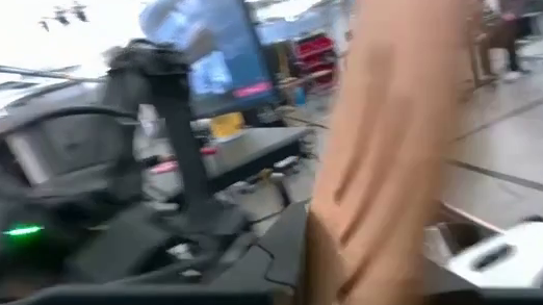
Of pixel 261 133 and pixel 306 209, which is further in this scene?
pixel 261 133

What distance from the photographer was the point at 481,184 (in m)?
2.357

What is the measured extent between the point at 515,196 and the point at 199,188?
231.1 cm

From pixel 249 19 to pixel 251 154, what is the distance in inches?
13.81

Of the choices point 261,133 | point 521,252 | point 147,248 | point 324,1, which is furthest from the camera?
point 324,1

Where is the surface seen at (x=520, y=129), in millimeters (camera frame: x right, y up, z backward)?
(2302, 213, -2982)

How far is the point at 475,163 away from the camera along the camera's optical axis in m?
2.668

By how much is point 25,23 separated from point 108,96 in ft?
14.861

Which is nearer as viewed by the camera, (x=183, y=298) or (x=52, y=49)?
(x=183, y=298)

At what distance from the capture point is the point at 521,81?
14.193 feet

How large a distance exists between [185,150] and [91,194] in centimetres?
23.0

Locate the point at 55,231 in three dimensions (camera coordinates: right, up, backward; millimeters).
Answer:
(-149, -55, -240)

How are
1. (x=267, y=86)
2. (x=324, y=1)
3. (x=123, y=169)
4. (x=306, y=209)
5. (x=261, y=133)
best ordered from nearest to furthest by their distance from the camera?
(x=306, y=209) < (x=123, y=169) < (x=267, y=86) < (x=261, y=133) < (x=324, y=1)

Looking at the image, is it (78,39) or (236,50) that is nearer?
(236,50)

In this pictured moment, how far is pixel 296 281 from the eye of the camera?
0.063 m

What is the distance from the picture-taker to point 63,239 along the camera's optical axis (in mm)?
241

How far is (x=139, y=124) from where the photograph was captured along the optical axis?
378mm

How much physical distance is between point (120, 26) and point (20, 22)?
98.7cm

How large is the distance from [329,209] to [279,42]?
496.0 cm

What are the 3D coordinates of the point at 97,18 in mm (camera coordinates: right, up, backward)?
(-2063, 1592, -4149)

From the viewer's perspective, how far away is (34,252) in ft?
0.726

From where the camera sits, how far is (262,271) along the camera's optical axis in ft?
0.207

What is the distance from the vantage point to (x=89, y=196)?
0.269 m
